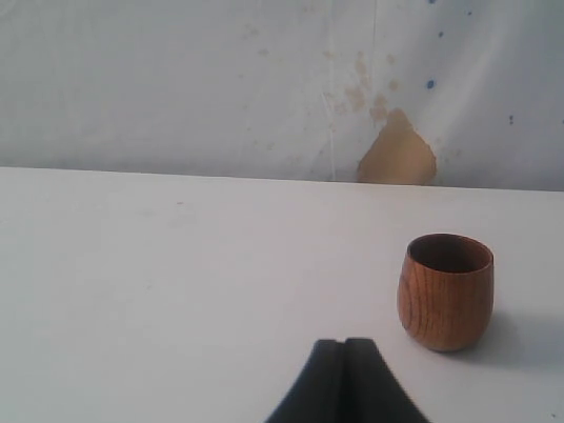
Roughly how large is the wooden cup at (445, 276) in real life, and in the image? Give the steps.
Physical size ≈ 9.7 cm
Edges: (445, 235), (445, 350)
Size in pixels = 350 − 235 = 115 px
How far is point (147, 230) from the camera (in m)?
0.599
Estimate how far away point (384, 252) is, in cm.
56.4
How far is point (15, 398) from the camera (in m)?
0.365
